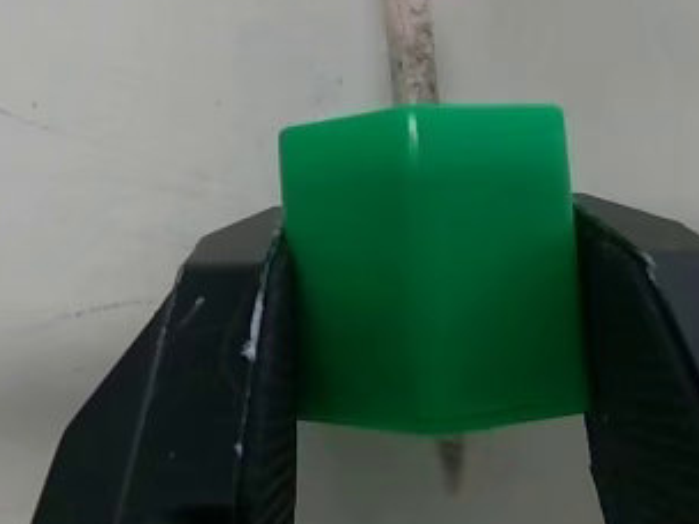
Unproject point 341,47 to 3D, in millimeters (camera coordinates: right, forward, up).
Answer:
(-1, 111, 27)

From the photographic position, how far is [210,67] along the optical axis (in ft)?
0.363

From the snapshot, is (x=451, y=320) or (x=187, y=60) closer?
(x=451, y=320)

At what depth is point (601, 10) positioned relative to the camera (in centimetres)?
11.0

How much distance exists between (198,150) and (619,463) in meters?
0.060

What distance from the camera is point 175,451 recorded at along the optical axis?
0.065 m

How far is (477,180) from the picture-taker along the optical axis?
0.271 ft

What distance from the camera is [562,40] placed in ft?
0.357

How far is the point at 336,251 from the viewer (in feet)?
0.283

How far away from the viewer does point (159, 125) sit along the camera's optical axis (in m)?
0.110

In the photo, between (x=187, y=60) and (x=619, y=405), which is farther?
(x=187, y=60)

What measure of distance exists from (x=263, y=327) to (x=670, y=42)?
0.223ft

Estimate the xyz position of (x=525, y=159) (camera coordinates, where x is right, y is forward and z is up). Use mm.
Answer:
(17, 84, 10)

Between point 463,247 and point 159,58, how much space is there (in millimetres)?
51

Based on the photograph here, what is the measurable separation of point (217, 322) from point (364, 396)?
0.018 metres

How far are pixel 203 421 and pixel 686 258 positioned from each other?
0.137 ft

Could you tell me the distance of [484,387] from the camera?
8.2 cm

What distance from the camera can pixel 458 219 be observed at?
0.082 m

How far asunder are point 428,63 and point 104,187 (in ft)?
0.138

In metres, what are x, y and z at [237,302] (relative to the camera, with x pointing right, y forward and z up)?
(-0.009, 0.074, -0.003)

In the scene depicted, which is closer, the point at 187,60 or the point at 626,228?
the point at 626,228
